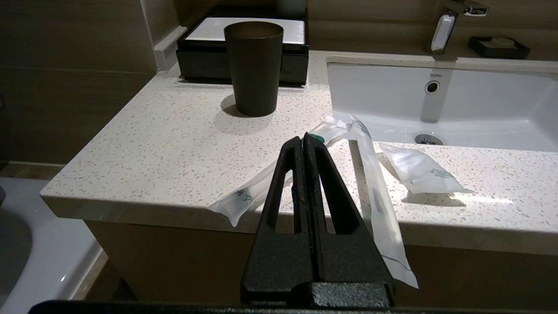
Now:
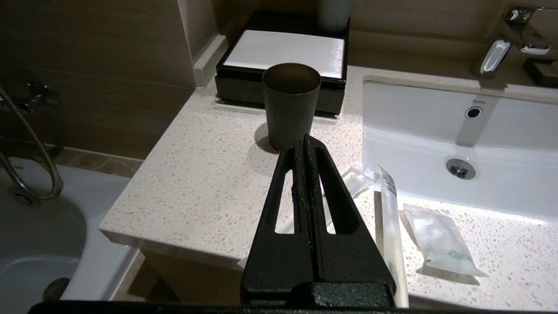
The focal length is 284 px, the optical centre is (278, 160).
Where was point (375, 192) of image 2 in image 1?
[350, 141]
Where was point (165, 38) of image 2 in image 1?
[121, 16]
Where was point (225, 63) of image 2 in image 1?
[186, 38]
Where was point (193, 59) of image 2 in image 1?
[153, 41]
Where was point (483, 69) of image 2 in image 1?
[434, 45]
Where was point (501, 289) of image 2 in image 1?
[487, 207]
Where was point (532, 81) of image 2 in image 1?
[478, 55]
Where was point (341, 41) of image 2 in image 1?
[301, 22]
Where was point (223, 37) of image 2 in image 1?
[184, 28]
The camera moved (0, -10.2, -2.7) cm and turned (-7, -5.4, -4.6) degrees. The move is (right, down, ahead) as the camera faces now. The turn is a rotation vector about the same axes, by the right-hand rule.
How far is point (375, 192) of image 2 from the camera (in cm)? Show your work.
In image 1: (350, 141)
Lens distortion: small
Without the rotation = (350, 141) rotated by (7, 5.4, 4.6) degrees = (383, 112)
Disparity in y = 112 - 192 = -80 px
Pixels from centre = 112 - 160 = -48 px
Depth = (focal length · move down - pixels from centre · move ahead) / disparity = (284 · (-10.2) - (-48) · (-2.7)) / (-80) = (-2896.8 - 129.6) / (-80) = -3026.4 / (-80) = 37.8 cm
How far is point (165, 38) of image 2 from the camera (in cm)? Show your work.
In image 1: (121, 16)
Lens distortion: small
Without the rotation = (121, 16) rotated by (7, 5.4, 4.6) degrees = (158, -34)
Disparity in y = -34 - 38 = -72 px
Pixels from centre = -34 - 160 = -194 px
Depth = (focal length · move down - pixels from centre · move ahead) / disparity = (284 · (-10.2) - (-194) · (-2.7)) / (-72) = (-2896.8 - 523.8) / (-72) = -3420.6 / (-72) = 47.5 cm
